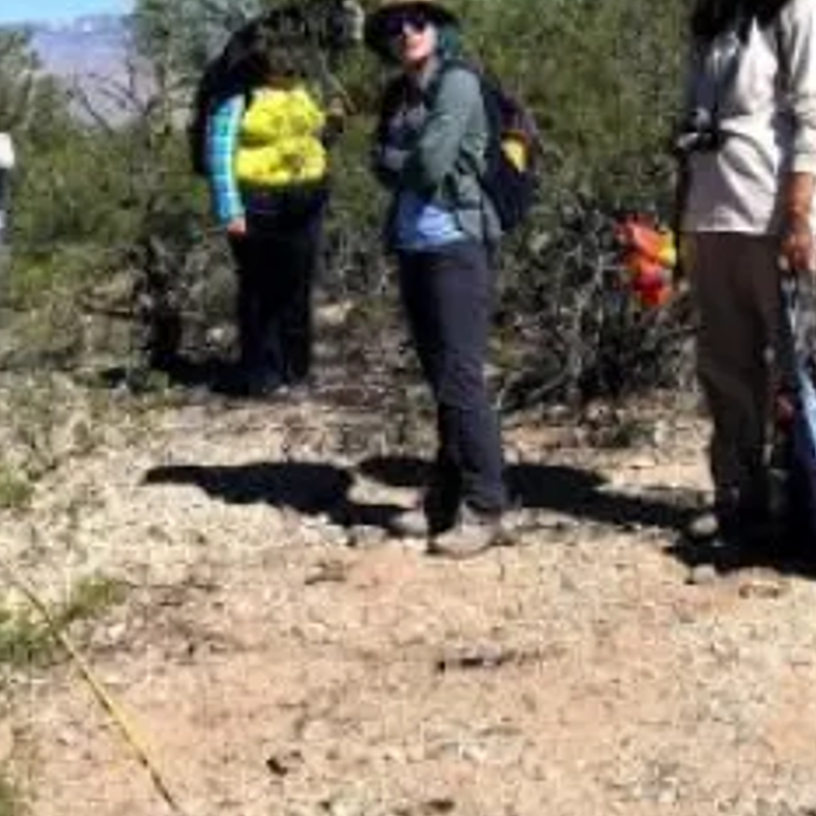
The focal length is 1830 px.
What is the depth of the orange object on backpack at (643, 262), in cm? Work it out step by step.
Endpoints: (642, 215), (658, 308)
True size ≈ 26.1 cm
Size in pixels = √((658 − 642)² + (308 − 215)²) = 94 px
Distance = focal length × true size / size in pixels = 1830 × 26.1 / 94 = 508.1 cm
